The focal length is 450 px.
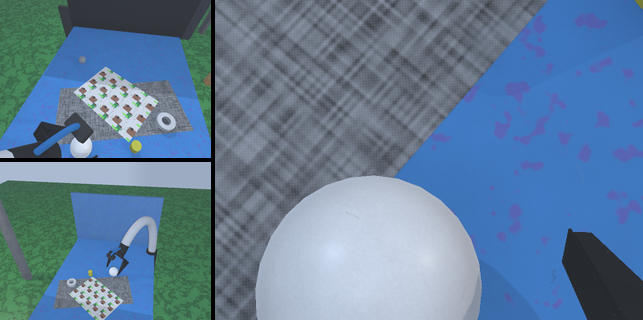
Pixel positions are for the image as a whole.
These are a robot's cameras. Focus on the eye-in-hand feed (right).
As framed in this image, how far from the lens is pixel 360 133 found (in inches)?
6.95

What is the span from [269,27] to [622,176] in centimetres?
15.5

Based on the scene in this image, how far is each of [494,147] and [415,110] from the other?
0.035 m

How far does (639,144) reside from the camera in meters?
0.185

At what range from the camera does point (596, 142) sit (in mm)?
183

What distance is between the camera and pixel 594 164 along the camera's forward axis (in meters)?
0.182

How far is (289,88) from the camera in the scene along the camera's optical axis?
177mm

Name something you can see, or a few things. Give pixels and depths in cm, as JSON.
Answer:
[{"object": "ball", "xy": [369, 257], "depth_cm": 10.7}]

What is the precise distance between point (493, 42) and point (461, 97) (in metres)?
0.027

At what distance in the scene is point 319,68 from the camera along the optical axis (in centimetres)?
17.9

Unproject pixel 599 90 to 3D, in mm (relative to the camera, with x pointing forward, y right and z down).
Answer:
(187, 70, -29)

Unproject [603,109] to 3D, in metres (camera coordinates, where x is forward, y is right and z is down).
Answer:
(0.186, 0.071, -0.021)

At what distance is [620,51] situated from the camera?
0.190 metres

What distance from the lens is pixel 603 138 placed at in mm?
184

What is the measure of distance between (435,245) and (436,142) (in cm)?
7.0
